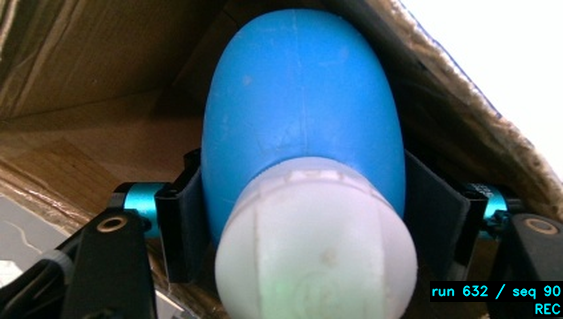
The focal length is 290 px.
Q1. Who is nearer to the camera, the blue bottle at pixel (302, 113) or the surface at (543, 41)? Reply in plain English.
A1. I'd say the blue bottle at pixel (302, 113).

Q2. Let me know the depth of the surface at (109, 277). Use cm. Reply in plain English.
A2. 5.4 centimeters or so.

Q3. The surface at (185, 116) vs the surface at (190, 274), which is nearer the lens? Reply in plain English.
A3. It looks like the surface at (190, 274) is nearer.

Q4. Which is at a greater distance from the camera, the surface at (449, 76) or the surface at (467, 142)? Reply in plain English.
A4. The surface at (467, 142), I'd say.

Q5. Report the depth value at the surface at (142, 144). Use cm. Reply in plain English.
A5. Roughly 13.6 centimeters.

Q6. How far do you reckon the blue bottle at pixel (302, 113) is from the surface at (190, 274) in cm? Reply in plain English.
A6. roughly 5.1 centimeters

